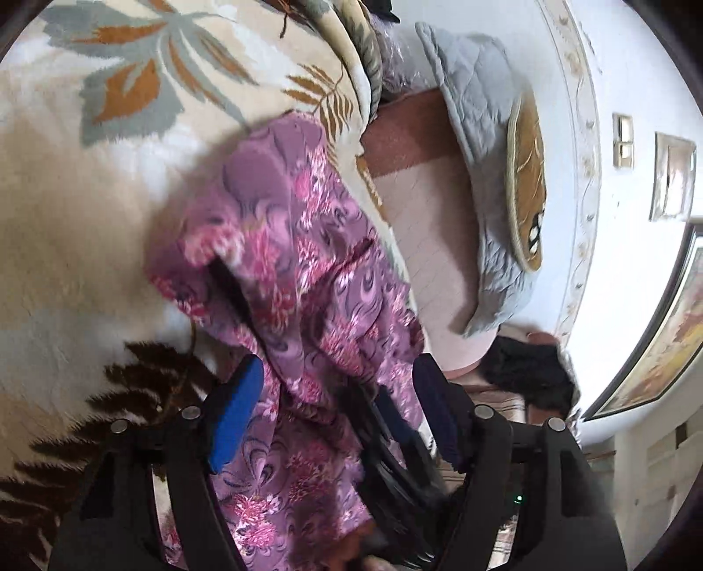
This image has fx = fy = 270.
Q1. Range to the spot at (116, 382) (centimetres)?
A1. Looks like 6.9 cm.

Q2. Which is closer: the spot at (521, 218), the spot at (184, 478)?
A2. The spot at (184, 478), by the look of it.

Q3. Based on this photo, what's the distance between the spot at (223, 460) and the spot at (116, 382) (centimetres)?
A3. About 5.0 cm.

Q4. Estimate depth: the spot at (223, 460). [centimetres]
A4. The spot at (223, 460) sits about 6.4 cm away.

